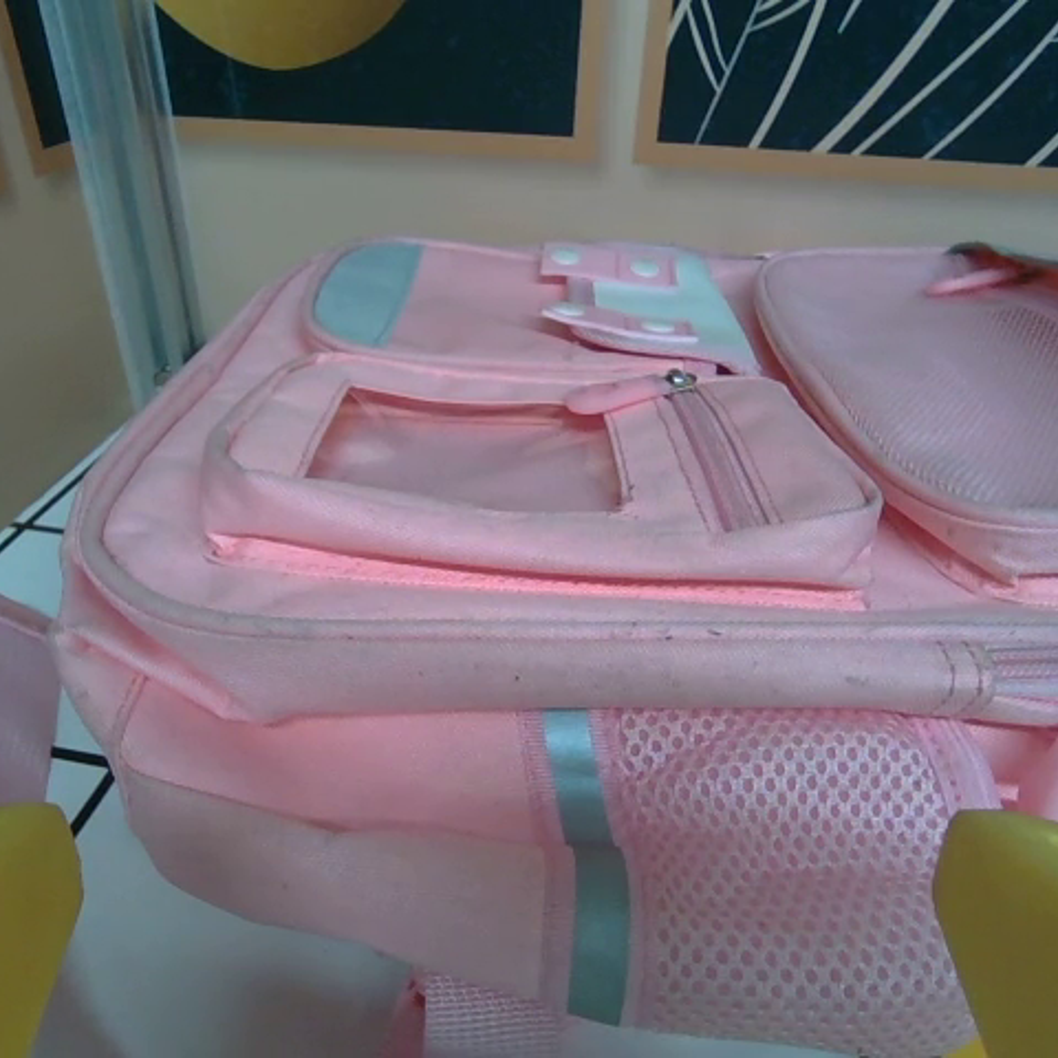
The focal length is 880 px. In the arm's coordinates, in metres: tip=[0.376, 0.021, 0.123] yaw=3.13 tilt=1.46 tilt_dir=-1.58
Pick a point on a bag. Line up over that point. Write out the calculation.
Bag: at (558, 622)
Going straight down, the gripper lands at: (498, 996)
Gap right in the image ≈ 0.011 m
Gap up in the image ≈ 0.071 m
Image right, in the arm's axes = (cos(yaw), sin(yaw)) = (cos(3.13), sin(3.13)) = (-1.000, 0.012)
Image up, in the arm's axes = (-sin(yaw), cos(yaw)) = (-0.012, -1.000)
Move = gap right × image right + gap up × image up = 0.011 × (-1.000, 0.012) + 0.071 × (-0.012, -1.000) = (-0.012, -0.071) m
New position = tip + move = (0.376, 0.021) + (-0.012, -0.071) = (0.364, -0.050) m
Length of the move = √((-0.012)² + (-0.071)²) = 0.072 m
Lined up before the move (within 0.02 m)? 0.072 ≥ 0.02, so no
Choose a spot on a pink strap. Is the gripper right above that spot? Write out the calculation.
Pink strap: at (16, 688)
Going straight down, the gripper lands at: (498, 996)
Gap right in the image ≈ -0.138 m
Gap up in the image ≈ 0.124 m
Image right, in the arm's axes = (cos(yaw), sin(yaw)) = (cos(3.13), sin(3.13)) = (-1.000, 0.012)
Image up, in the arm's axes = (-sin(yaw), cos(yaw)) = (-0.012, -1.000)
Move = gap right × image right + gap up × image up = -0.138 × (-1.000, 0.012) + 0.124 × (-0.012, -1.000) = (0.137, -0.126) m
New position = tip + move = (0.376, 0.021) + (0.137, -0.126) = (0.513, -0.105) m
Length of the move = √(0.137² + (-0.126)²) = 0.186 m
Lined up (within 0.02 m)? 0.186 ≥ 0.02, so no
